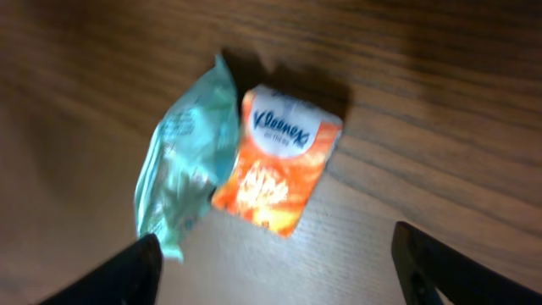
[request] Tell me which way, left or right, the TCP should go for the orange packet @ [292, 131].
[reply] right
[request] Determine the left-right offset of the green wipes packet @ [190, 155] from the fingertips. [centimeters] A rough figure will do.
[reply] 4 cm left
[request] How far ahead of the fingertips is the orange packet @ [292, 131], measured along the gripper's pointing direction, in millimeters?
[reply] about 56 mm
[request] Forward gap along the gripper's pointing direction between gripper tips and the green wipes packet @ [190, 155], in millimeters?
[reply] about 49 mm
